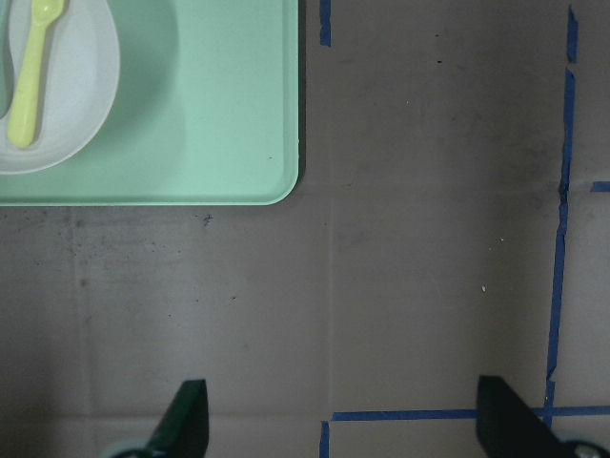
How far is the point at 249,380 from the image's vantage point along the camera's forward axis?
454mm

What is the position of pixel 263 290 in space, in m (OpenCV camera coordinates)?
(-0.043, 0.060, 0.442)

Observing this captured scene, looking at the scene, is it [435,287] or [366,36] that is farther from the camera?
[435,287]

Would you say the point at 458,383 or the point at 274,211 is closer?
the point at 274,211

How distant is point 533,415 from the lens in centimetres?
11.8

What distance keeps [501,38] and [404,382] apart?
0.351 meters

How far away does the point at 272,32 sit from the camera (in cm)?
41.0

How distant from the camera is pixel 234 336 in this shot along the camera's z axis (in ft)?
1.468

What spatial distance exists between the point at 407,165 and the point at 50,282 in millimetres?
368

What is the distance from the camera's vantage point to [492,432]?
0.438 feet

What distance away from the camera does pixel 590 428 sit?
47.1 centimetres

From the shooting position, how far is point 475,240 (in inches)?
17.38

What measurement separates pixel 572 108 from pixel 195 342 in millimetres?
436

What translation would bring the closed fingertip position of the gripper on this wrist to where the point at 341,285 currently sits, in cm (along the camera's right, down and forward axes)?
(2.3, -0.2, 28.3)

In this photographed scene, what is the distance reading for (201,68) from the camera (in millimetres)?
412

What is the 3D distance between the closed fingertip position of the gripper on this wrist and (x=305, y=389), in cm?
31.5

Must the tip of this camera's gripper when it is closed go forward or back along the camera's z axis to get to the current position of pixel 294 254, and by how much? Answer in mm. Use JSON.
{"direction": "forward", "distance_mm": 278}

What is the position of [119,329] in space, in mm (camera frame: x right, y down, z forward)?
(-187, 99, 443)

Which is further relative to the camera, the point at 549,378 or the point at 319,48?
the point at 549,378

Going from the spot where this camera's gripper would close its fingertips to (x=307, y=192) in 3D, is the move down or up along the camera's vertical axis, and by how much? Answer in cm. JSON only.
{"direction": "up", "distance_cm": 9.5}

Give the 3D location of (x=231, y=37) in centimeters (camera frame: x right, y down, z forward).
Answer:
(-7.0, -17.9, 41.0)

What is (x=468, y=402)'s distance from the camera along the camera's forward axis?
46.3cm

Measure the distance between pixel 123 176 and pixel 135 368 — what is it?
0.193 meters

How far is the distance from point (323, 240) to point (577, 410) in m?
0.327

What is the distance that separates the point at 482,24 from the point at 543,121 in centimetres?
11.0
